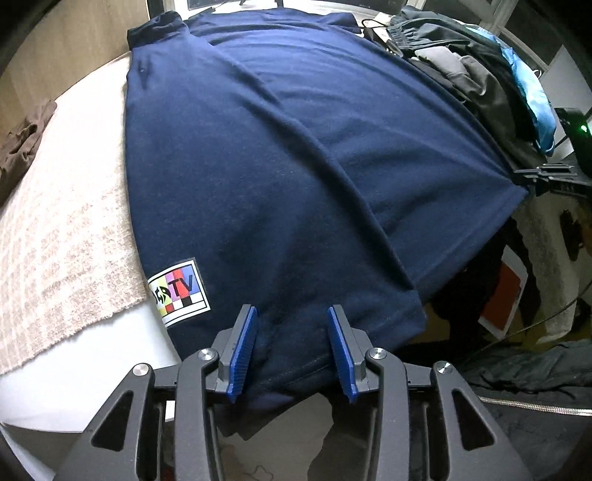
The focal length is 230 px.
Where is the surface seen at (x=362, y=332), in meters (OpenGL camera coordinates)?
(0.029, -0.036, -0.091)

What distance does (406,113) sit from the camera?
0.563ft

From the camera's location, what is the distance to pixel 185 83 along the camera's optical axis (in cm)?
16.8

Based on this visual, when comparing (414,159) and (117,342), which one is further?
(414,159)

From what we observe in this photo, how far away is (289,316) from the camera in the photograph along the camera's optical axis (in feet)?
0.399

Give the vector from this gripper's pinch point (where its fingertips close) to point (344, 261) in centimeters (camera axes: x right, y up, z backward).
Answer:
(2.9, 2.8, 0.0)

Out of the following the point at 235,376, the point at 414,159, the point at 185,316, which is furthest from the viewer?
the point at 414,159

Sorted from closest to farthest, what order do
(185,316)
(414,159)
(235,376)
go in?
(235,376), (185,316), (414,159)

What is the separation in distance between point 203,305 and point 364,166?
13.6 cm

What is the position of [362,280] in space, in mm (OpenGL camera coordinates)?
(40, -18, -129)

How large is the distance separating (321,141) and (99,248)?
186mm

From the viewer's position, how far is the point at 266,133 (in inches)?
5.77

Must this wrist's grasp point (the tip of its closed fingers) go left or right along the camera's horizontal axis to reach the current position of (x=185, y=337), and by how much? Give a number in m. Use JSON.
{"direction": "left", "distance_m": 0.059}

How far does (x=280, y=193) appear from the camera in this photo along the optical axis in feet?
0.439

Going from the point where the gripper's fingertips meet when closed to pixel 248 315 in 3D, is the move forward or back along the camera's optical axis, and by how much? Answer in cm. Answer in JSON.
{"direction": "back", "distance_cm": 2.8}

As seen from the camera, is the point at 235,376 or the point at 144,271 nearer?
the point at 235,376

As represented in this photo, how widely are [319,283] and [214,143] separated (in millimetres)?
119

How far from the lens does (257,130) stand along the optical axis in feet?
0.483

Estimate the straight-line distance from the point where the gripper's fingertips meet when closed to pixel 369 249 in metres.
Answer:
0.057

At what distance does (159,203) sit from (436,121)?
25.7cm

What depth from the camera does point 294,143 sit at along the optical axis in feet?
0.471

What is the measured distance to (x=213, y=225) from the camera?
125 millimetres

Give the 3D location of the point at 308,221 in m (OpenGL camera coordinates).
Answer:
(0.008, 0.016, -0.131)

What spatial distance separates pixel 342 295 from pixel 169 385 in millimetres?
98

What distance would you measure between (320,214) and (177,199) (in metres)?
0.091

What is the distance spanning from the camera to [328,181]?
0.454 ft
